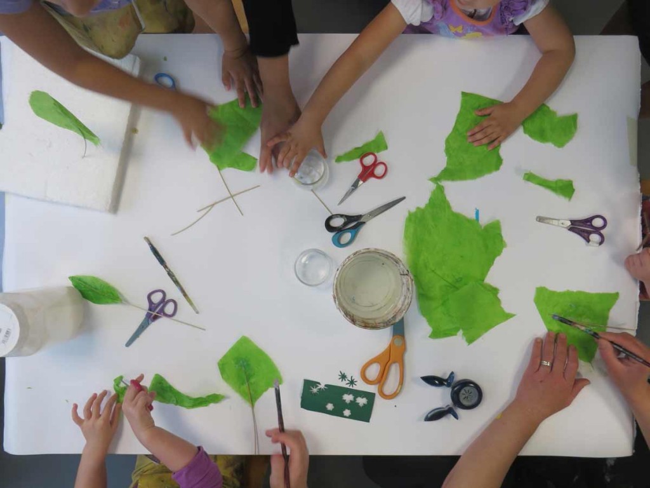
How far away does the green tissue paper scrap located at (454, 268) sit from the point where this was shot in m? Answer: approximately 1.048 m
how far away is the orange-handled scissors located at (388, 361) from the camera in this shot
(Unit: m) Answer: approximately 1.040 m
Find the distance between the green card with flower stickers and the camera. (Unit: m) Answer: approximately 1.045 m
What's the straight distance from the purple-handled scissors located at (581, 227) over to the teal-handled scissors located at (353, 229) in m? Answer: approximately 0.441 m
In this image, is the purple-handled scissors located at (581, 227) over 0.68 m away from the camera? (yes/no) Answer: yes
Give me the range from the camera to the teal-handled scissors located at (353, 229). (Unit: m) Answer: approximately 1.061 m
Depth to the point at (219, 345), please. (Unit: m) Answer: approximately 1.059 m
